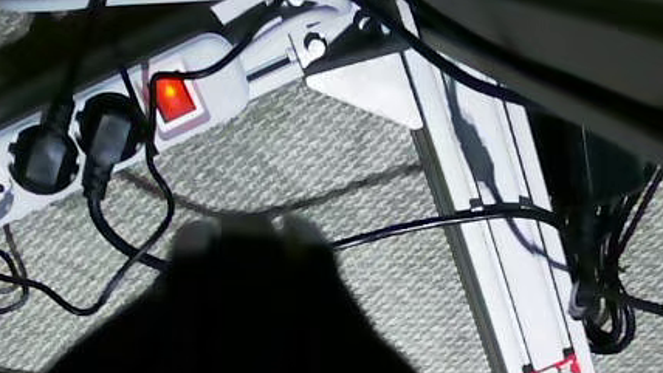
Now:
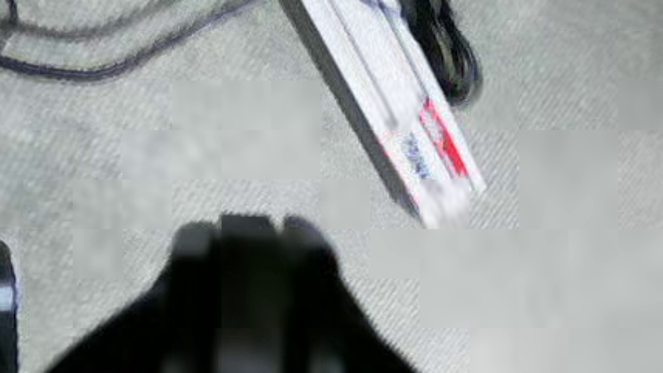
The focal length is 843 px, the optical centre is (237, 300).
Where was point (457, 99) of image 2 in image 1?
[604, 347]
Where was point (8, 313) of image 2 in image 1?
out of view
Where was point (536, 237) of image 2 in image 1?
out of view
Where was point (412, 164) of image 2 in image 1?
out of view
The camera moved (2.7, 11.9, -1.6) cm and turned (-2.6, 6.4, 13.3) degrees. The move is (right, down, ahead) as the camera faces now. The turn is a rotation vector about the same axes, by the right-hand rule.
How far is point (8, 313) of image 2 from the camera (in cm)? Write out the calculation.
Match in image 1: out of view, so can't triangulate
Depth ≈ 63.0 cm
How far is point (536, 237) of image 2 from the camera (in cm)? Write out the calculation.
Match in image 1: out of view, so can't triangulate
Depth ≈ 82.0 cm
